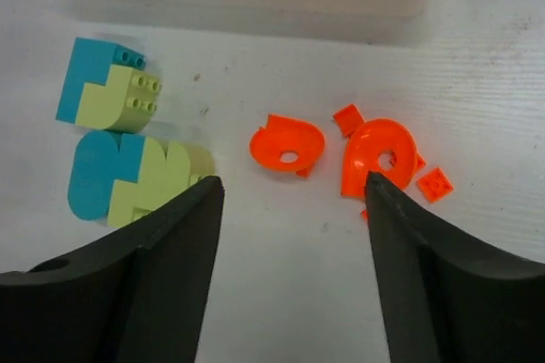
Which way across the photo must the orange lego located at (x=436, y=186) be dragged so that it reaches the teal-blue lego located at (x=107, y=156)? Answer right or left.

Left.

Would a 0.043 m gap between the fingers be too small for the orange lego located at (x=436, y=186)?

No.

